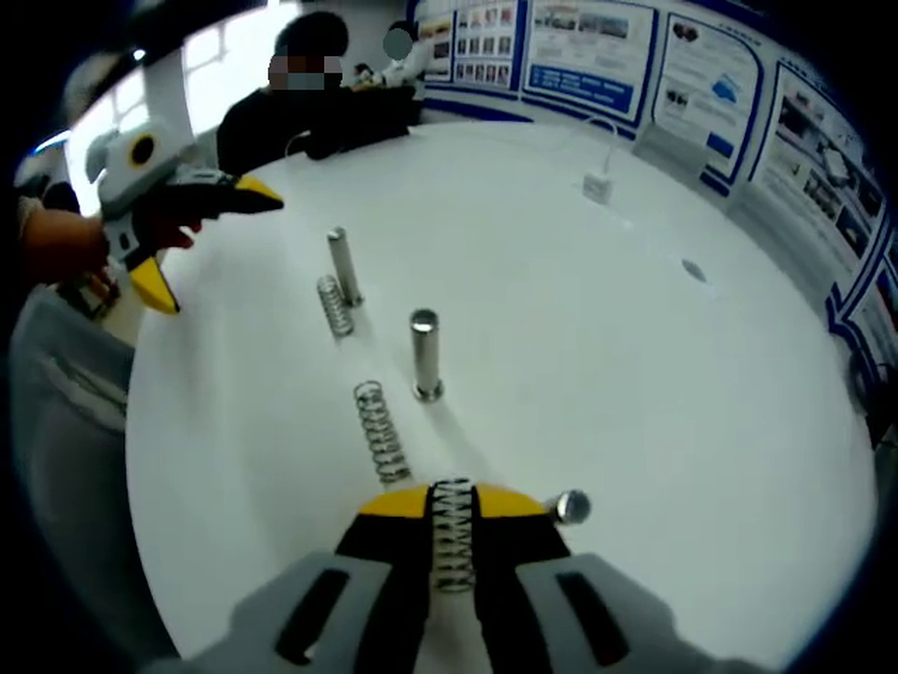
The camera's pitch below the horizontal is 51 degrees.
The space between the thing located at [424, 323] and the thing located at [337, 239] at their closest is 77 mm.
